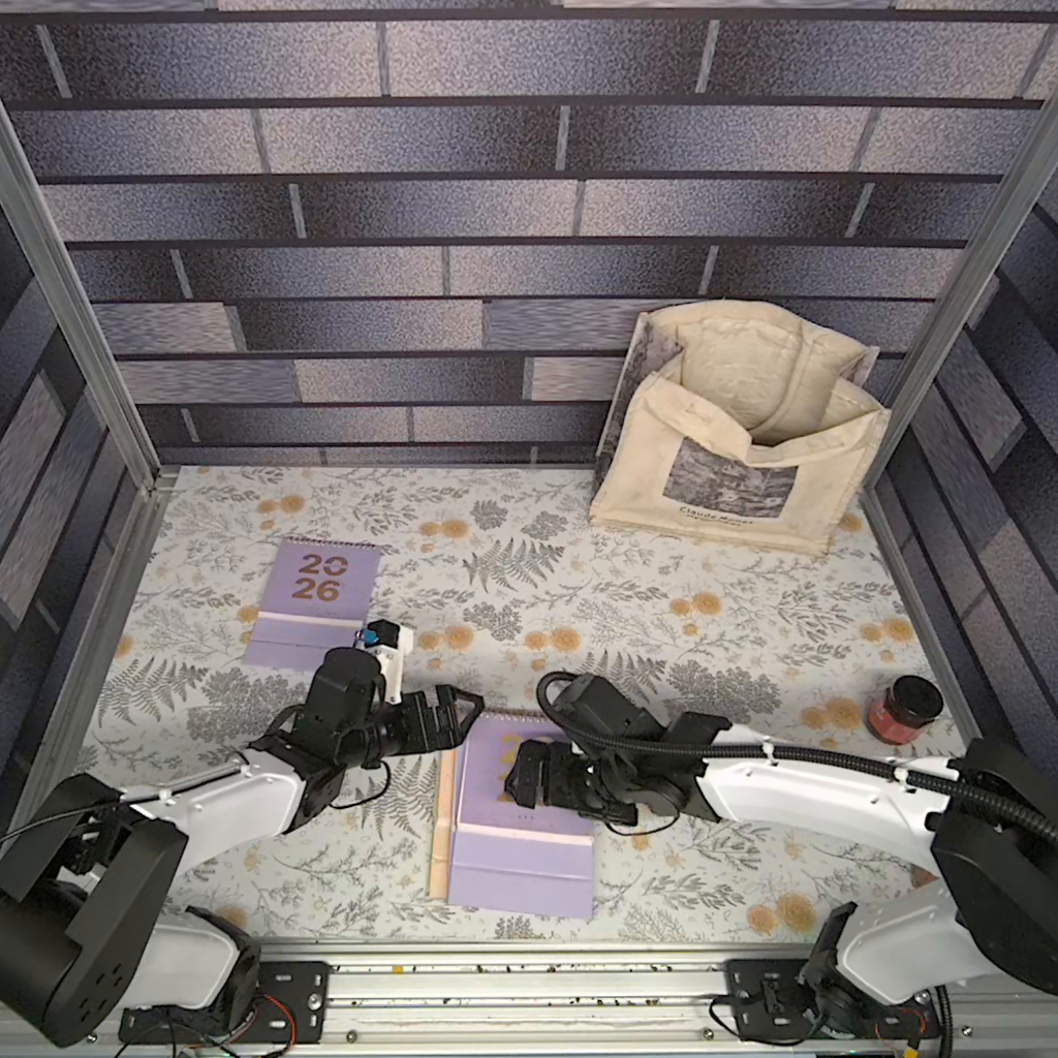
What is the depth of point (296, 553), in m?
1.11
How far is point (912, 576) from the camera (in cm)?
115.5
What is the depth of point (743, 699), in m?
0.97
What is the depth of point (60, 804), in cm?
46.9
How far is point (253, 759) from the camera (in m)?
0.63
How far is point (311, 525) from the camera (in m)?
1.16
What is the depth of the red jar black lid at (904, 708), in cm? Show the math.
Actual size ≈ 9.4 cm
Edges: (876, 736), (931, 681)
Size in the image = √((931 - 876)² + (736 - 681)²) = 78 px
Focal length ≈ 750 px
Depth = focal length · actual size / size in the image = 750 · 9.4 / 78 = 90.4 cm
